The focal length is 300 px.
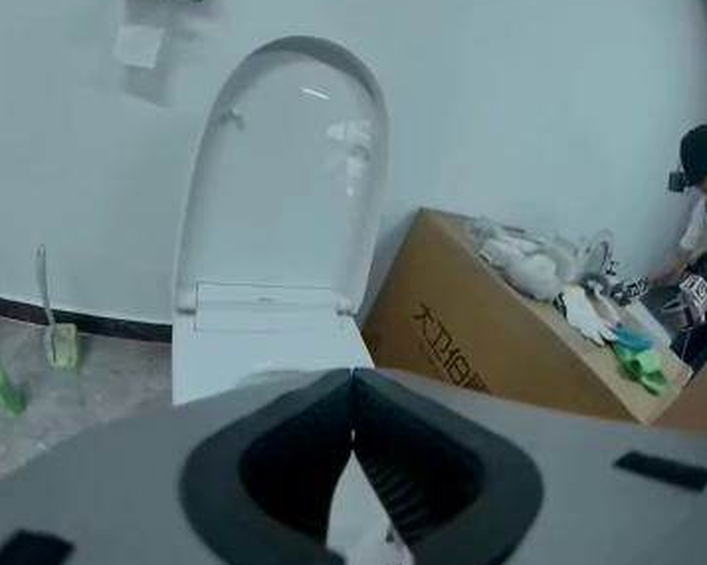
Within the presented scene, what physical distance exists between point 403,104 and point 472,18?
1.024 feet

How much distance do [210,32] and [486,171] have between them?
0.874 m

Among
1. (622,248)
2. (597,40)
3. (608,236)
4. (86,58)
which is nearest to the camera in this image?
(86,58)

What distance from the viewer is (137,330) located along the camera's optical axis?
846 mm

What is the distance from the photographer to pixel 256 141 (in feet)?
1.504

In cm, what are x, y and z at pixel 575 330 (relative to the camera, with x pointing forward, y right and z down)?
(56.9, 47.2, 11.8)

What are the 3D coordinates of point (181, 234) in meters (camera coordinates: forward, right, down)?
(0.451, -0.287, -0.071)

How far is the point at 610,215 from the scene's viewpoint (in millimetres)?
1314

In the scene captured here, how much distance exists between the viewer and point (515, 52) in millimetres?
654

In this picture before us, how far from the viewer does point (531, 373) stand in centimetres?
53.7

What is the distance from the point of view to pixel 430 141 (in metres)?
0.763

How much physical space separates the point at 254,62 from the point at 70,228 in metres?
0.667

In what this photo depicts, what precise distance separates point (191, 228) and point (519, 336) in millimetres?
653

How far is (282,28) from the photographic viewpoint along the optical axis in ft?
1.587

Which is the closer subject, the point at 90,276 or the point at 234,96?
the point at 234,96

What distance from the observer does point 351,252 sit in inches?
25.32

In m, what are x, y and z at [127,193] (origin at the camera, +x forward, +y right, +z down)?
(0.598, -0.551, -0.197)

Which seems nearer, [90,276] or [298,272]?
[298,272]

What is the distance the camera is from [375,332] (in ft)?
3.511

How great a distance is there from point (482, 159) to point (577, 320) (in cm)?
55.2

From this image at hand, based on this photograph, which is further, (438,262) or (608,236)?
(608,236)

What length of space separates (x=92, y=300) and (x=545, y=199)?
64.87 inches

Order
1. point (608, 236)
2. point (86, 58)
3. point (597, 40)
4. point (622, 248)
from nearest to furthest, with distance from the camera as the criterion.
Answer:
point (86, 58)
point (597, 40)
point (608, 236)
point (622, 248)
